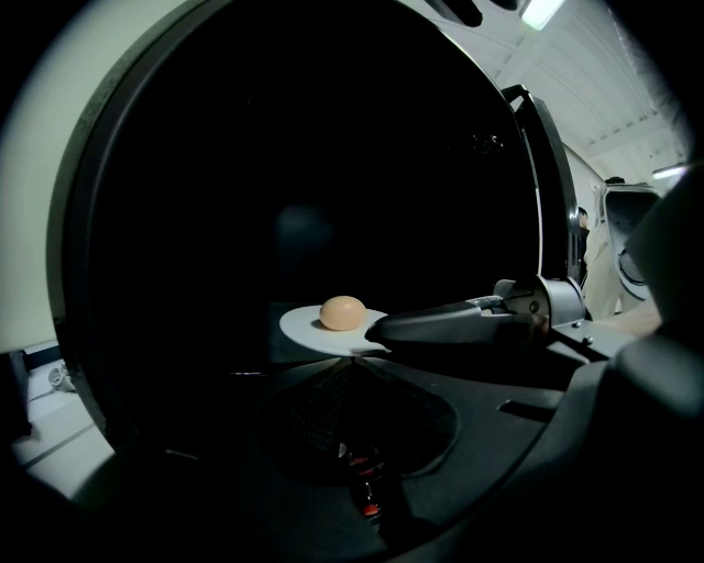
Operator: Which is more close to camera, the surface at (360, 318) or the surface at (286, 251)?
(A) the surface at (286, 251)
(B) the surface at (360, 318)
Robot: B
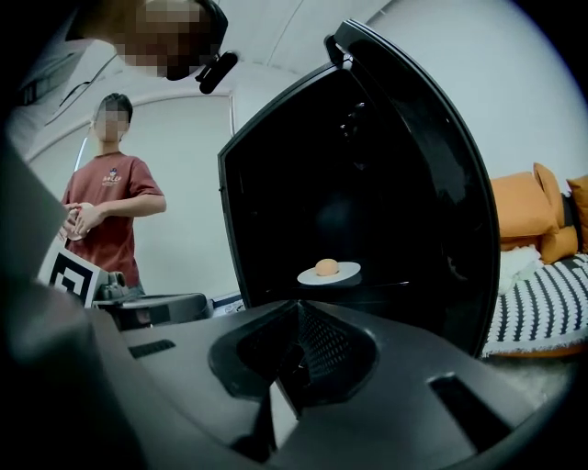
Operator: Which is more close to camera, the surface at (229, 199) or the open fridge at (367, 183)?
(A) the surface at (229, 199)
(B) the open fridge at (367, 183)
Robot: A
